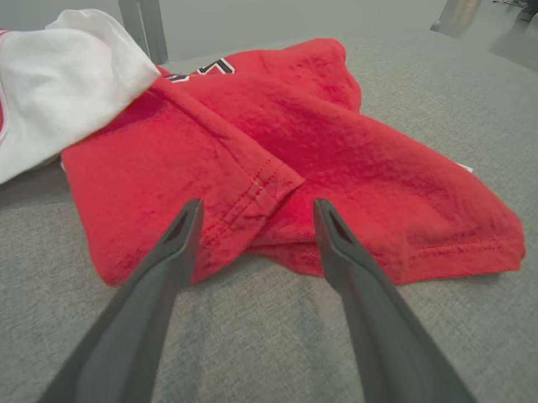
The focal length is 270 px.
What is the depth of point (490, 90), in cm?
31.3
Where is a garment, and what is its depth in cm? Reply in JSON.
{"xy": [246, 135], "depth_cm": 12.7}
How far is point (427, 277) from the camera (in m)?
0.145
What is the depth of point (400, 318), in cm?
6.0
